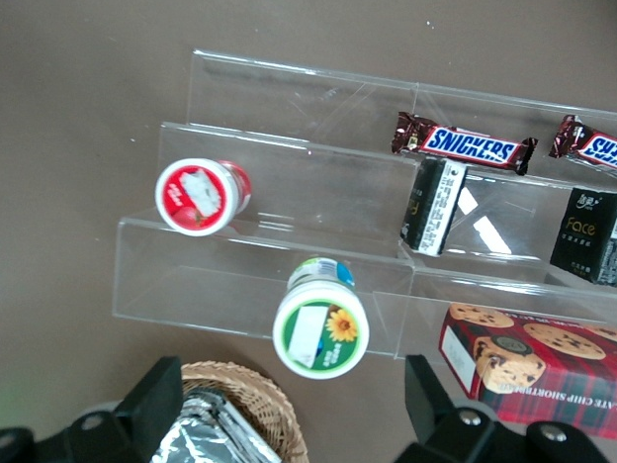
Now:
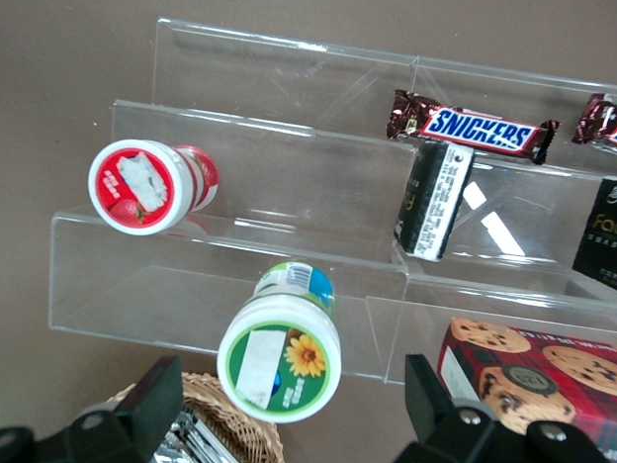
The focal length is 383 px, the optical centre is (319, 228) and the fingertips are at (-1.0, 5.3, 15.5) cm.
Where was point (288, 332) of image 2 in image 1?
[329, 307]
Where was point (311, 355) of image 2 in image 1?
[346, 325]
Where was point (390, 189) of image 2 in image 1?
[396, 197]
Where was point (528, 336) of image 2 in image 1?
[512, 317]
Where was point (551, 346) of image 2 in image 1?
[530, 324]
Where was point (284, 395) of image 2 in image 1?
[325, 356]
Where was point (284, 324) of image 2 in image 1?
[326, 301]
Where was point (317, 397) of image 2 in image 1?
[350, 358]
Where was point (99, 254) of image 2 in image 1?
[157, 252]
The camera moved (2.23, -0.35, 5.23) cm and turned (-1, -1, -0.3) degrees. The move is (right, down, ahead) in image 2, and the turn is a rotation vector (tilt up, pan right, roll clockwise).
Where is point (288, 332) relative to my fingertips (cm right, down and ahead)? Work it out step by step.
Match in image 1: (329, 307)
Lens distortion: small
With the camera's turn undone = (329, 307) rotated by (1, 1, 0.3) degrees = (335, 300)
Disparity in x = 335 - 288 = 47 px
Pixels from centre = 335 - 319 = 16 px
Depth = (focal length * move right - pixels from centre * move ahead) / disparity = (383 * 2.23 - 16 * 5.23) / 47 = (854.09 - 83.68) / 47 = 770.41 / 47 = 16.4 cm
Right of the camera = (x - centre x) * depth / focal length = (288 - 319) * 16.4 / 383 = -1.3 cm
Down from the camera = (y - centre y) * depth / focal length = (332 - 228) * 16.4 / 383 = 4.5 cm
From the fingertips = (right, down, depth) - fingertips = (-1.3, 4.5, 16.4) - (-1.0, 5.3, 15.5) = (-0.3, -0.8, 0.9) cm
Between the fingers? maybe
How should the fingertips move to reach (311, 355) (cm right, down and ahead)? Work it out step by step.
Match in image 1: (346, 325)
Lens distortion: small
With the camera's turn undone = (346, 325) rotated by (1, 1, 0.3) degrees = (352, 318)
Disparity in x = 352 - 311 = 41 px
Pixels from centre = 352 - 319 = 33 px
Depth = (focal length * move right - pixels from centre * move ahead) / disparity = (383 * 2.23 - 33 * 5.23) / 41 = (854.09 - 172.59) / 41 = 681.5 / 41 = 16.6 cm
Right of the camera = (x - centre x) * depth / focal length = (311 - 319) * 16.6 / 383 = -0.3 cm
Down from the camera = (y - centre y) * depth / focal length = (355 - 228) * 16.6 / 383 = 5.5 cm
From the fingertips = (right, down, depth) - fingertips = (-0.3, 5.5, 16.6) - (-1.0, 5.3, 15.5) = (0.7, 0.2, 1.1) cm
Between the fingers? maybe
